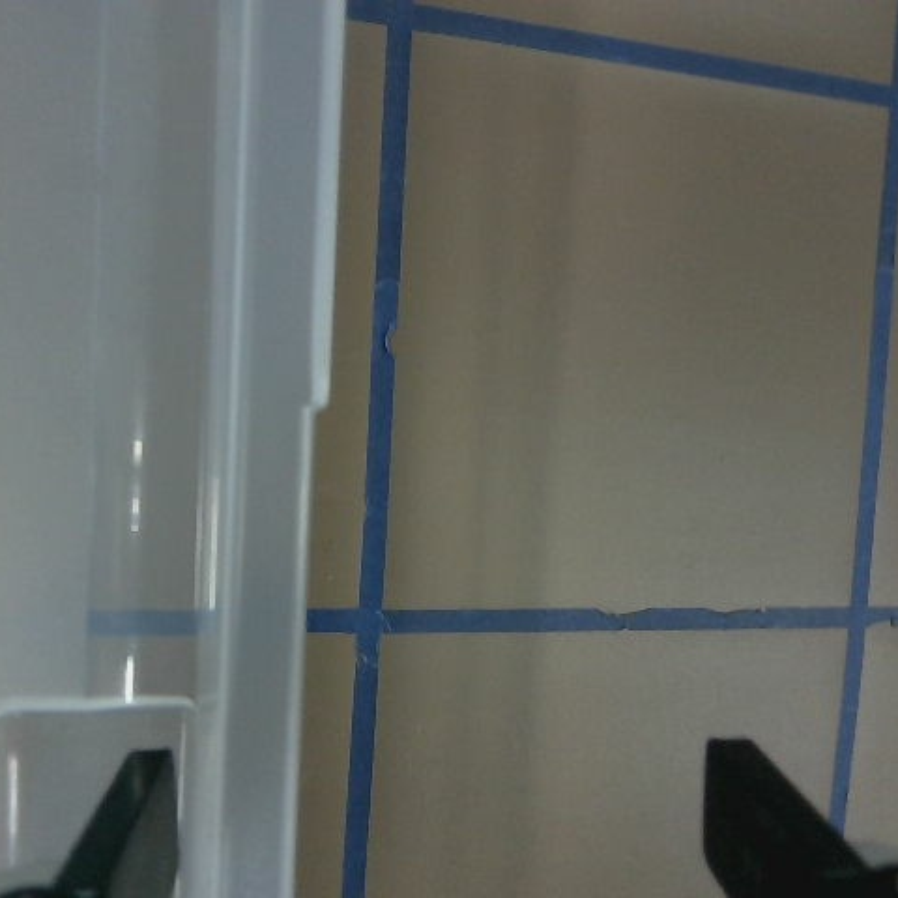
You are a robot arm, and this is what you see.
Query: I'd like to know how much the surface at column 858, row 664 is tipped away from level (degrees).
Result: 0
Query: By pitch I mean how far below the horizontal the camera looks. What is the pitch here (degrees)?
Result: 72
